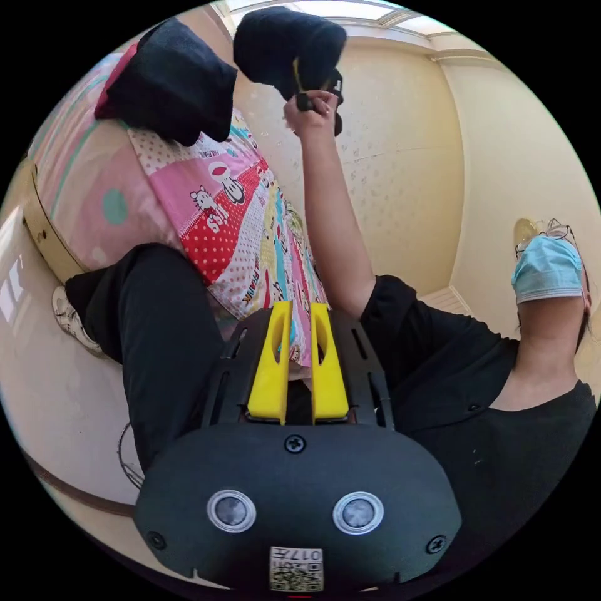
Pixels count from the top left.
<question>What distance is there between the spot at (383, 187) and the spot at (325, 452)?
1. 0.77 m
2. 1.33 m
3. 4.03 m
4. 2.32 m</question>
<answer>4. 2.32 m</answer>
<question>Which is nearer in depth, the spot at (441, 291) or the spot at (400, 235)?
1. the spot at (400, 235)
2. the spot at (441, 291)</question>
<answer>1. the spot at (400, 235)</answer>
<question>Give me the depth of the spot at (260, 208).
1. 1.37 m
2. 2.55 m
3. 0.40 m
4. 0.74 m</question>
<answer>4. 0.74 m</answer>
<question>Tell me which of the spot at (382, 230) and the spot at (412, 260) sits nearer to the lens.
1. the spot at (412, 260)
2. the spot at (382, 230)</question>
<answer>2. the spot at (382, 230)</answer>
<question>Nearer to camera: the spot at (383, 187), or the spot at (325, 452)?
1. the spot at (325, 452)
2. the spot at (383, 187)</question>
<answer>1. the spot at (325, 452)</answer>
